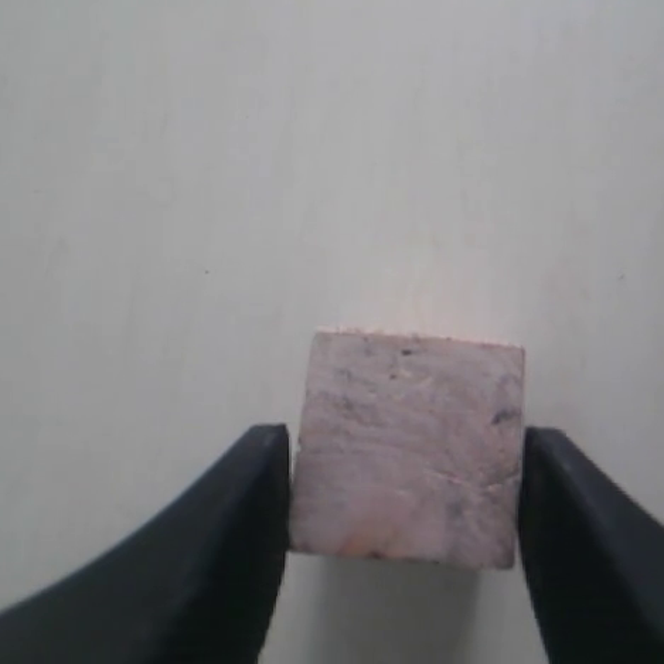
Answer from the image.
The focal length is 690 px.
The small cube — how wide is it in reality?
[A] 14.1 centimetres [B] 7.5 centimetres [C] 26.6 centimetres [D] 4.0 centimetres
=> [D] 4.0 centimetres
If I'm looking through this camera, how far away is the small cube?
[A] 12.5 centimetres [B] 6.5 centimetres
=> [A] 12.5 centimetres
